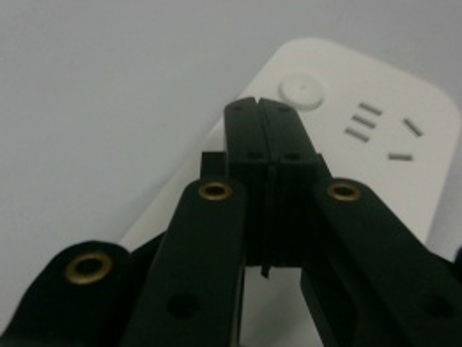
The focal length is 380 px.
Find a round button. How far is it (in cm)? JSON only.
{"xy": [301, 91], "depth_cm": 12.7}
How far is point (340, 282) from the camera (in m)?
0.062
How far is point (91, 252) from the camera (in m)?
0.063
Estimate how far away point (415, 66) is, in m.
0.187
